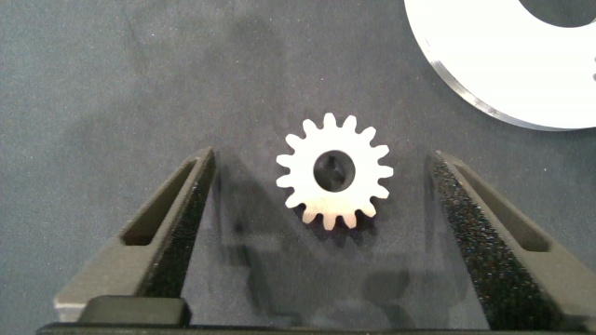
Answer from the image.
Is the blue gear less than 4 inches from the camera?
Not in view.
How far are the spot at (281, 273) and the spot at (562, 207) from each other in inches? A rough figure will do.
5
